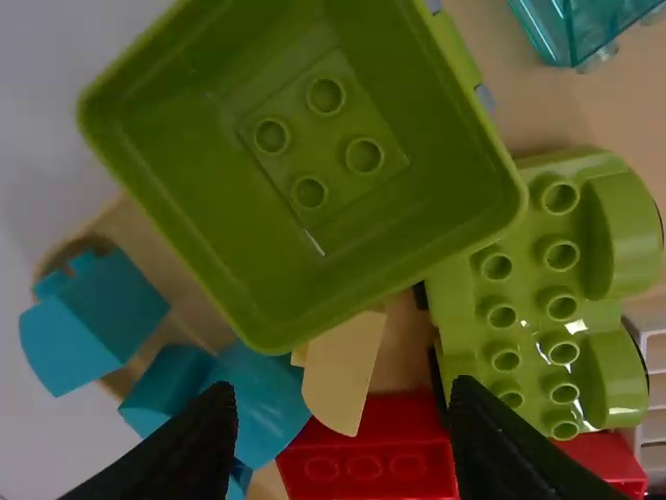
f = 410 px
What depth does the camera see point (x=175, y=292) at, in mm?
155 millimeters
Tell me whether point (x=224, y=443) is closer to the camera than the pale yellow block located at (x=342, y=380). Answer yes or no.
Yes
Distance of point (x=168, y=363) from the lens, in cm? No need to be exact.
16 centimeters
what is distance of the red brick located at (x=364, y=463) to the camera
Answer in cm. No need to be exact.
15 centimeters
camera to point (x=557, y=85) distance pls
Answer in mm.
112 millimeters
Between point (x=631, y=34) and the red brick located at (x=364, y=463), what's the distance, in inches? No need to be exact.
6 inches
